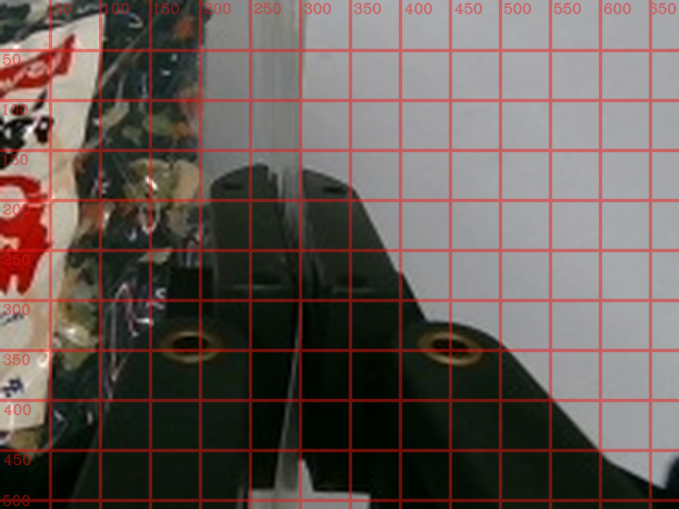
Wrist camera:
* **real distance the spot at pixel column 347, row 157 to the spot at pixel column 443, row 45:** 6 cm
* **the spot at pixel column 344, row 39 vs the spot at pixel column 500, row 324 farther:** the spot at pixel column 344, row 39
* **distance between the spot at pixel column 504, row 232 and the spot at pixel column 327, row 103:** 7 cm
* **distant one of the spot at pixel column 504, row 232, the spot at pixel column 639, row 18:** the spot at pixel column 639, row 18
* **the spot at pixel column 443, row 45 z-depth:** 27 cm
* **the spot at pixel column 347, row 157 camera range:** 25 cm
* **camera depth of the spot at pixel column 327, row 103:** 25 cm
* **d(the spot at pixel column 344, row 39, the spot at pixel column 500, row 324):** 11 cm
